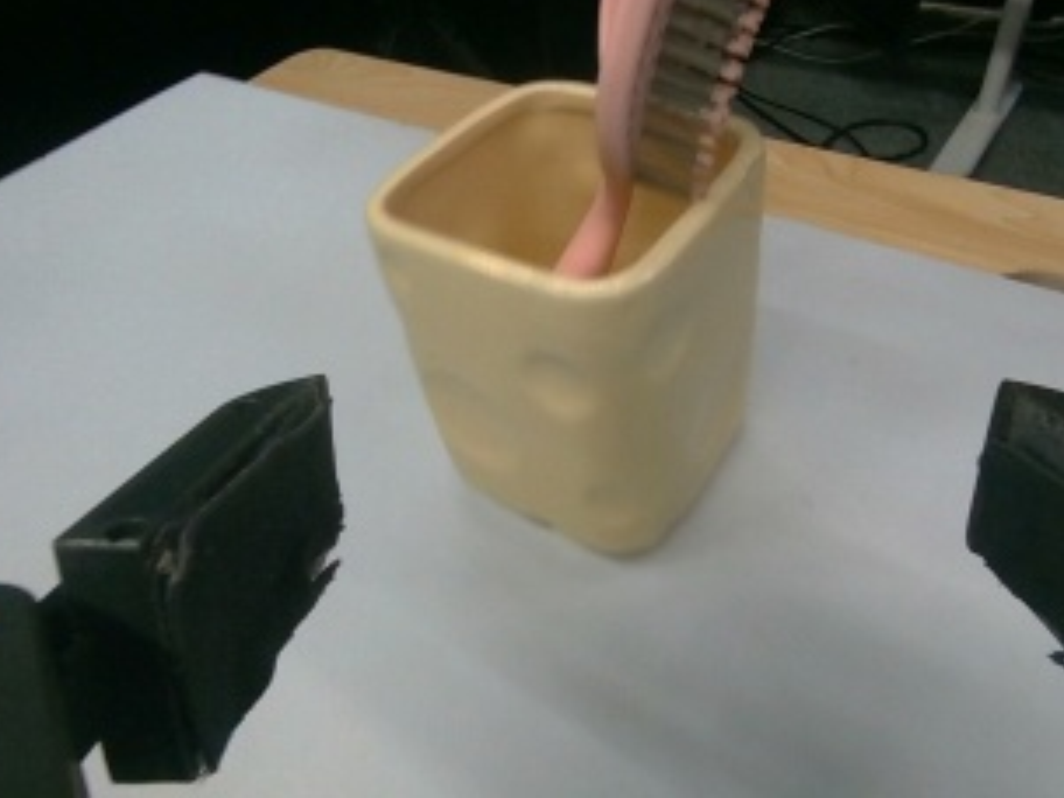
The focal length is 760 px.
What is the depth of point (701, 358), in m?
0.20
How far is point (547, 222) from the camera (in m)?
0.24
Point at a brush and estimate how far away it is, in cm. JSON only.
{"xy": [677, 64], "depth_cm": 15.3}
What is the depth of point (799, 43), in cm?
186.1
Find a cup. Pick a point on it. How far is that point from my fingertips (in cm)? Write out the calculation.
Where the fingertips would meet: at (636, 421), depth ≈ 11.2 cm
Cup: at (586, 376), depth ≈ 17.3 cm
Forward = object depth - fingertip depth = 17.3 - 11.2 = 6.1 cm
Right of the fingertips ≈ -0.7 cm
Down from the fingertips ≈ -0.7 cm
Total distance = √(forward² + right² + down²) = √(6.1² + (-0.7)² + (-0.7)²) = 6.2 cm
